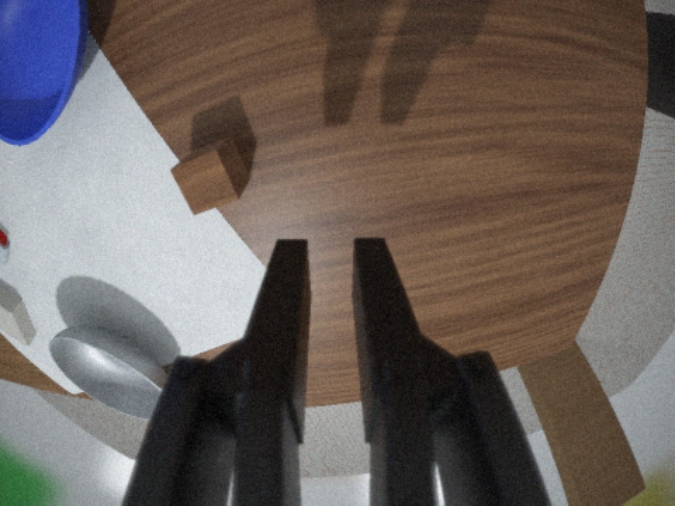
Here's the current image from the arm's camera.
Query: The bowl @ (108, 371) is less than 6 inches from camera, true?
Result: No.
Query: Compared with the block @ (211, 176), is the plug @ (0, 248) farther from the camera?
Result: Yes.
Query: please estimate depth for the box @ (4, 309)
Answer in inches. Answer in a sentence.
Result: In this image, the depth of the box @ (4, 309) is roughly 6.4 inches.
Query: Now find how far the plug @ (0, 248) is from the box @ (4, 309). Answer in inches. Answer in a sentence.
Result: Between the box @ (4, 309) and the plug @ (0, 248), the distance is 3.2 inches.
